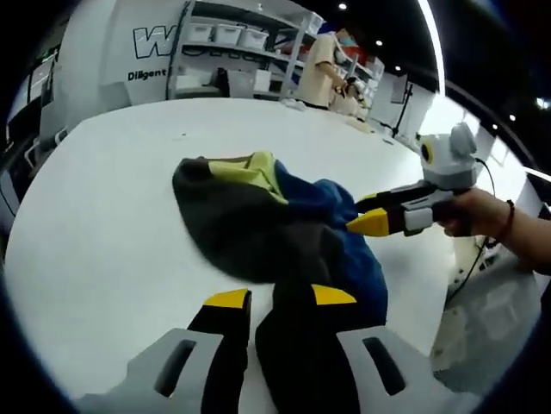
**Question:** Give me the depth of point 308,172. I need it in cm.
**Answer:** 34 cm.

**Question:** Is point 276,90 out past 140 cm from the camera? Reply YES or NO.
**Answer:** YES.

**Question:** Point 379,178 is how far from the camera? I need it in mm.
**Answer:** 433 mm.

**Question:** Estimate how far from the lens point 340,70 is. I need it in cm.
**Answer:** 258 cm.

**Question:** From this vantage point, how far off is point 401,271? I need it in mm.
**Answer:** 202 mm.

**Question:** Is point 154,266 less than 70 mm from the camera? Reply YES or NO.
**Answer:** NO.

